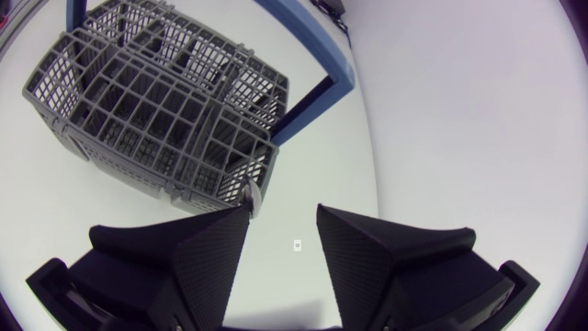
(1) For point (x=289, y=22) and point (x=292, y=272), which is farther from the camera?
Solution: point (x=292, y=272)
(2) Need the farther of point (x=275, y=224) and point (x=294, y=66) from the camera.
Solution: point (x=294, y=66)
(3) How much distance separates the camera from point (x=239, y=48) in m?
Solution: approximately 0.179 m
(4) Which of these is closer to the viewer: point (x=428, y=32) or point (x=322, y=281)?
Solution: point (x=322, y=281)
